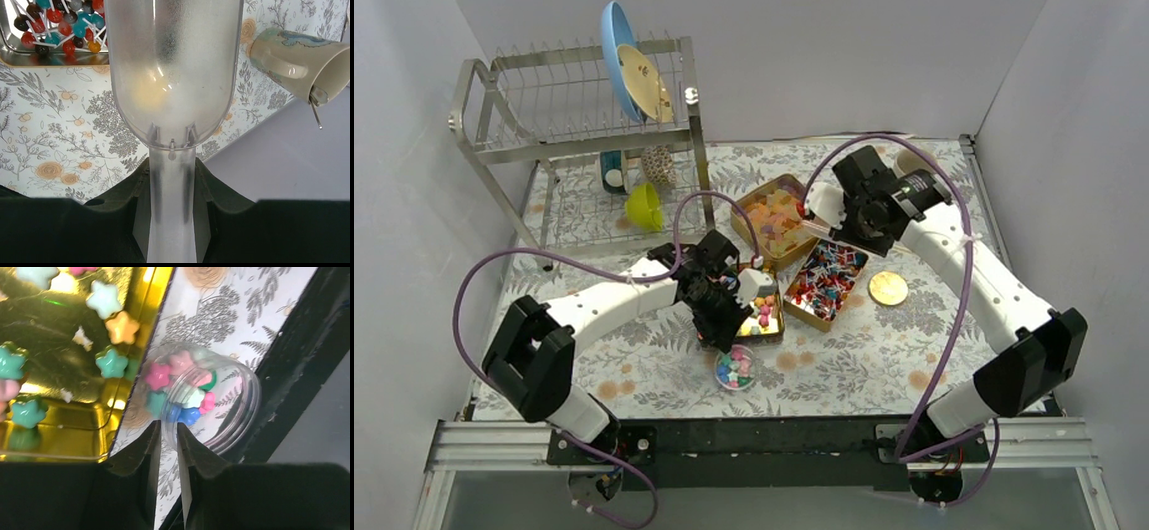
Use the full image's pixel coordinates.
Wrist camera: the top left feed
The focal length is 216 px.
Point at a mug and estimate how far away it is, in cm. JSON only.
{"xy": [295, 54], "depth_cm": 30.6}
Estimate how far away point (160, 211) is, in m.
0.12
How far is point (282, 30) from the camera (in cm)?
36.6
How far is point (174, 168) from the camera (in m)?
0.11
